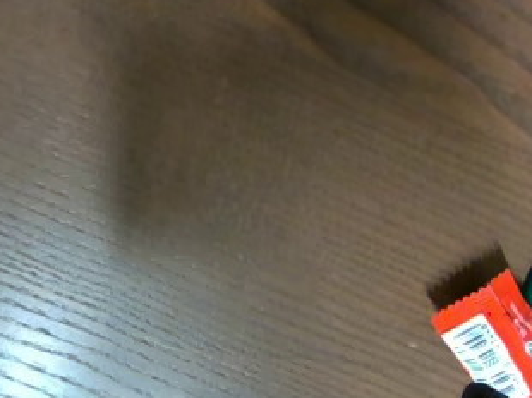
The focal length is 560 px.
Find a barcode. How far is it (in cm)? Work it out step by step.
Location: (474, 343)
Edge pixels: (471, 376), (507, 350)
Span in pixels = √((507 - 471)² + (376 - 350)²) = 44 px
Physical span ≈ 1.5 cm
Distance from the camera = focal length × physical span / span in pixels = 560 × 1.5 / 44 = 19.1 cm
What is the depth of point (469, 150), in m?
0.201
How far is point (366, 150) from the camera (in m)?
0.199
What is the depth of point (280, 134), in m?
0.196
